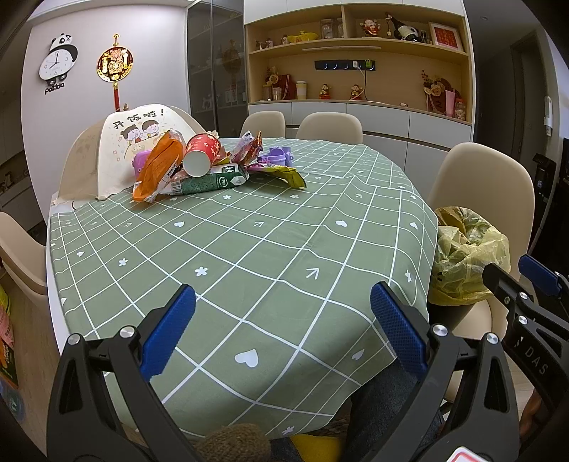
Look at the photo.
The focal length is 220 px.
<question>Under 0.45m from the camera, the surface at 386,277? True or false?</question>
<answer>true</answer>
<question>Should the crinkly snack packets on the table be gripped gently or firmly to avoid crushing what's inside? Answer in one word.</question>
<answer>Gently</answer>
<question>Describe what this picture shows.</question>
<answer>A robot gripper with blue pads faces a dining table with a green checked tablecloth, a pile of snack packages at the far end, chairs around it and a shelf unit behind.</answer>
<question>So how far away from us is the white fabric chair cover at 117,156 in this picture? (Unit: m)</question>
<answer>0.448m</answer>
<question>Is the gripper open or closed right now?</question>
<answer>It is open.</answer>
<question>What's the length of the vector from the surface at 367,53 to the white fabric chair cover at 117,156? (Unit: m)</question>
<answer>1.686m</answer>
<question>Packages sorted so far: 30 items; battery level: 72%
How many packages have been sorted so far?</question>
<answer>So far, 30 items have been sorted.</answer>
